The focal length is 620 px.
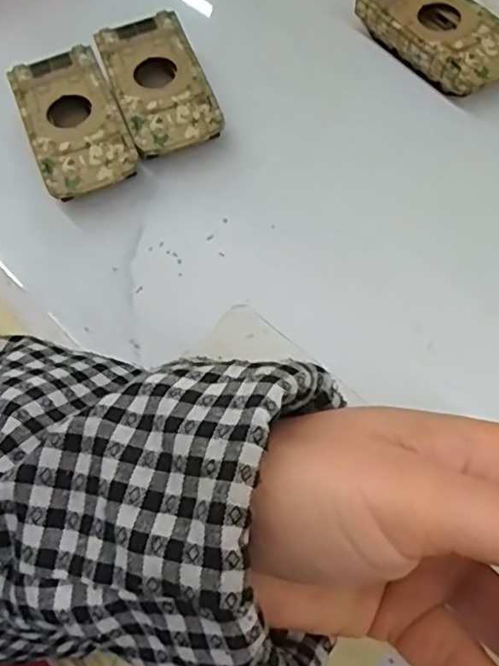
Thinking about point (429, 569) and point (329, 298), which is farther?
point (329, 298)

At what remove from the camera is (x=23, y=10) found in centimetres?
44.6

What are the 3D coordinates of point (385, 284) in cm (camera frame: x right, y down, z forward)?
(6.8, -2.4, 30.3)

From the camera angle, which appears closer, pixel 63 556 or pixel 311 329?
pixel 63 556

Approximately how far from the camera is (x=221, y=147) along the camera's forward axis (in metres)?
0.336

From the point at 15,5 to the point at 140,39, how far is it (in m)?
0.154

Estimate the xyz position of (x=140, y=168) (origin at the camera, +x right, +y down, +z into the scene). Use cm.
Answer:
(-5.9, -9.0, 33.7)

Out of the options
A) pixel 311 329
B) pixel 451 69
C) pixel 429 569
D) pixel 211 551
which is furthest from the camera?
pixel 451 69

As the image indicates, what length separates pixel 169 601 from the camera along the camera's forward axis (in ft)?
0.491

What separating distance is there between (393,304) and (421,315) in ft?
0.046

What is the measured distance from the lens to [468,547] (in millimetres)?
147

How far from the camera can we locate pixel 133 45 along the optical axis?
0.349 metres

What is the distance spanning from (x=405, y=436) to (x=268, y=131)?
22.2 centimetres

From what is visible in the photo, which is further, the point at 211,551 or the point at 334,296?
the point at 334,296

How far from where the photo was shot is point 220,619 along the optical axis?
0.146 m

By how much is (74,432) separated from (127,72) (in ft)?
0.802

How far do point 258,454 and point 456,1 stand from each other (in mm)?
321

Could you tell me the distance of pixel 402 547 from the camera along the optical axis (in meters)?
0.147

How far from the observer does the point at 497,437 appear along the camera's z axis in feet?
0.579

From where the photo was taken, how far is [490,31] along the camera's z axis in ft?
1.101

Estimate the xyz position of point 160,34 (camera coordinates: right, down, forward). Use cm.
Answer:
(-5.1, -17.2, 35.1)

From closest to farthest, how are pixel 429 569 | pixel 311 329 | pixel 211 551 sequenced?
pixel 211 551
pixel 429 569
pixel 311 329

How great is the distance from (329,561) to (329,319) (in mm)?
160
